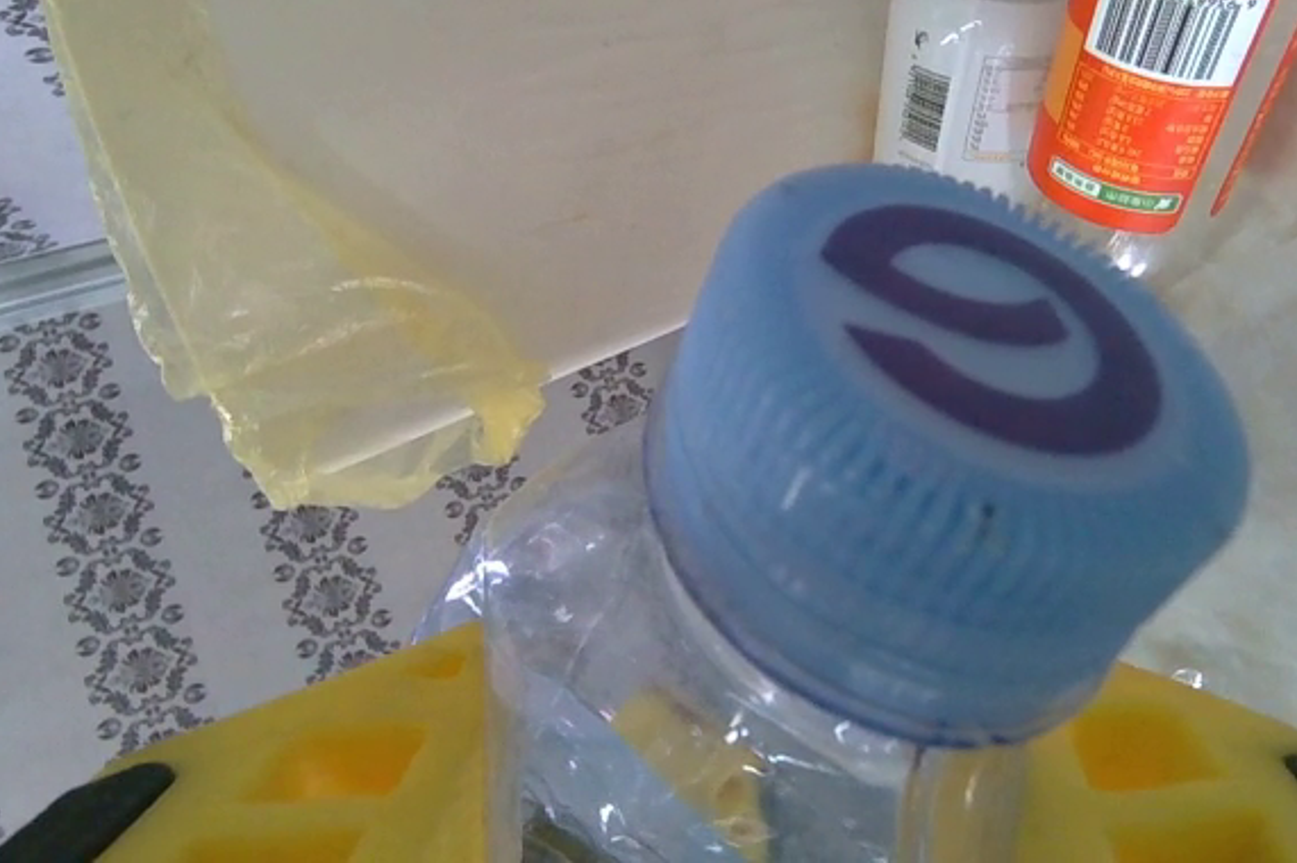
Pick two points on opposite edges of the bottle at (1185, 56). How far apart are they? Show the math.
Actual size: about 5.6 cm
Edges: (1068, 9), (1277, 93)
Size in pixels = sqrt((1277 - 1068)^2 + (93 - 9)^2) = 225 px
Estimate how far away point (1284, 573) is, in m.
0.30
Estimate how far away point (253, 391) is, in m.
0.26
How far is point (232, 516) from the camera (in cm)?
68.7
